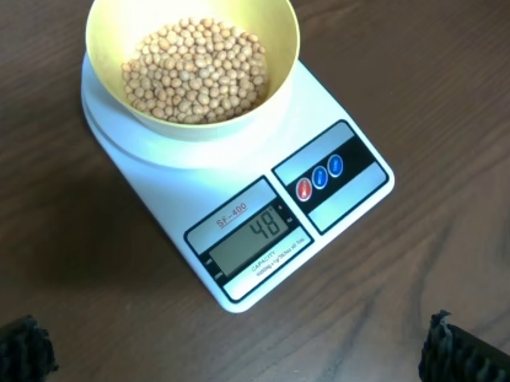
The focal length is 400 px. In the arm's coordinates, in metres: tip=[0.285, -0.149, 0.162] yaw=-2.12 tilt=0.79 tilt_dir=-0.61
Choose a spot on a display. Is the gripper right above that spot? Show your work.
Display: at (266, 227)
Where the gripper would land: (220, 344)
Gap right in the picture ≈ 0.027 m
Gap up in the picture ≈ 0.072 m
Picture right, in the arm's axes = (cos(yaw), sin(yaw)) = (cos(-2.12), sin(-2.12)) = (-0.522, -0.853)
Picture up, in the arm's axes = (-sin(yaw), cos(yaw)) = (0.853, -0.522)
Move = gap right × picture right + gap up × picture up = 0.027 × (-0.522, -0.853) + 0.072 × (0.853, -0.522) = (0.047, -0.061) m
Target = tip + move = (0.285, -0.149) + (0.047, -0.061) = (0.332, -0.210) m
Length of the move = √(0.047² + (-0.061)²) = 0.077 m
Lined up (within 0.02 m)? 0.077 ≥ 0.02, so no
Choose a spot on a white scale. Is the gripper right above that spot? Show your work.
White scale: at (252, 194)
Where the gripper would land: (220, 344)
Gap right in the picture ≈ 0.018 m
Gap up in the picture ≈ 0.093 m
Picture right, in the arm's axes = (cos(yaw), sin(yaw)) = (cos(-2.12), sin(-2.12)) = (-0.522, -0.853)
Picture up, in the arm's axes = (-sin(yaw), cos(yaw)) = (0.853, -0.522)
Move = gap right × picture right + gap up × picture up = 0.018 × (-0.522, -0.853) + 0.093 × (0.853, -0.522) = (0.070, -0.064) m
Target = tip + move = (0.285, -0.149) + (0.070, -0.064) = (0.355, -0.213) m
Length of the move = √(0.070² + (-0.064)²) = 0.095 m
Lined up (within 0.02 m)? 0.095 ≥ 0.02, so no
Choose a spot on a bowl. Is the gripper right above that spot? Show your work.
Bowl: at (134, 7)
Where the gripper would land: (220, 344)
Gap right in the picture ≈ -0.060 m
Gap up in the picture ≈ 0.198 m
Picture right, in the arm's axes = (cos(yaw), sin(yaw)) = (cos(-2.12), sin(-2.12)) = (-0.522, -0.853)
Picture up, in the arm's axes = (-sin(yaw), cos(yaw)) = (0.853, -0.522)
Move = gap right × picture right + gap up × picture up = -0.060 × (-0.522, -0.853) + 0.198 × (0.853, -0.522) = (0.200, -0.052) m
Target = tip + move = (0.285, -0.149) + (0.200, -0.052) = (0.485, -0.201) m
Length of the move = √(0.200² + (-0.052)²) = 0.207 m
Lined up (within 0.02 m)? 0.207 ≥ 0.02, so no
